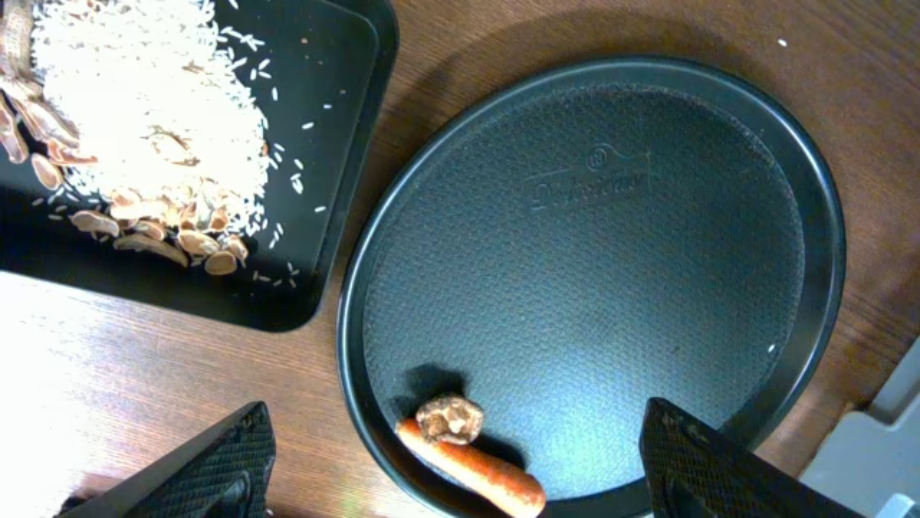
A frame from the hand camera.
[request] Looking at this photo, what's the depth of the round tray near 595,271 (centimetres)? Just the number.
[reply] 32.4
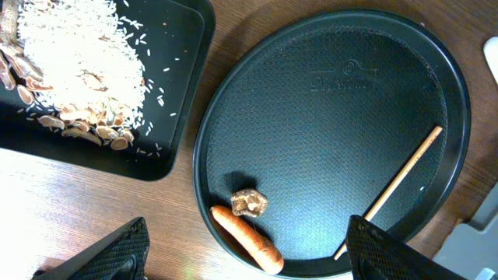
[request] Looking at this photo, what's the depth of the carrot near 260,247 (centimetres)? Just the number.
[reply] 32.7
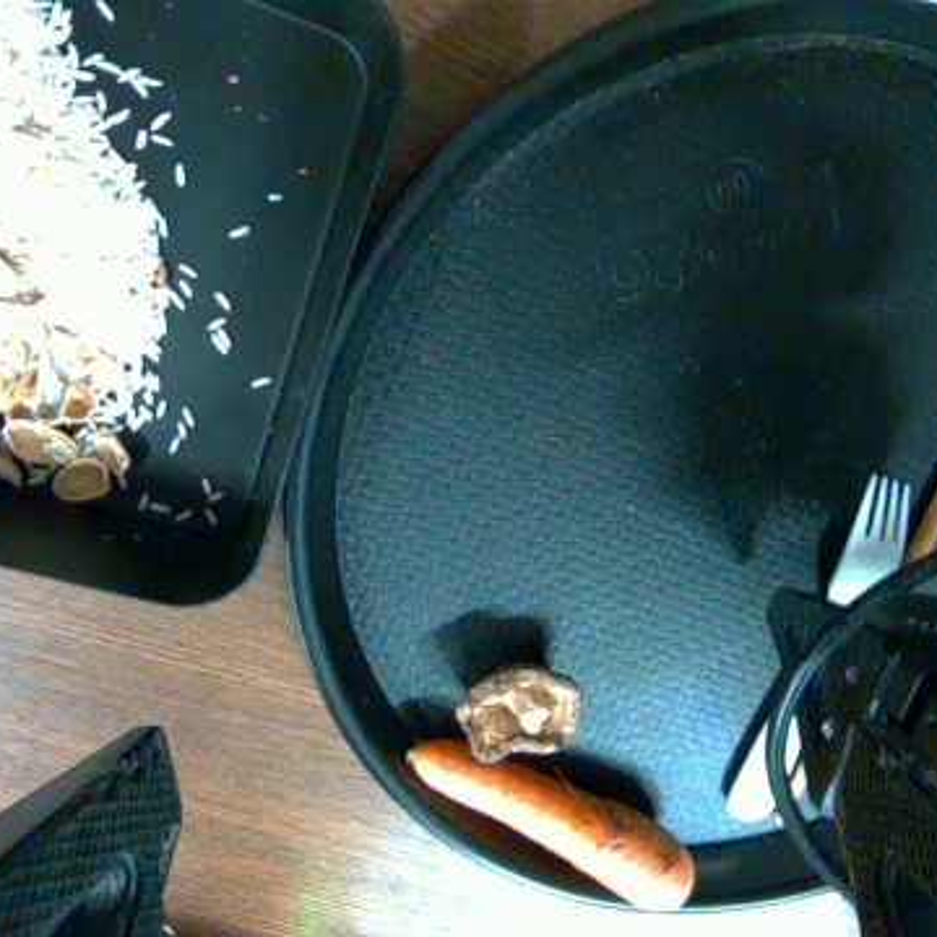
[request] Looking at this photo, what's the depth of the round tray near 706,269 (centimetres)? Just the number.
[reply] 29.3
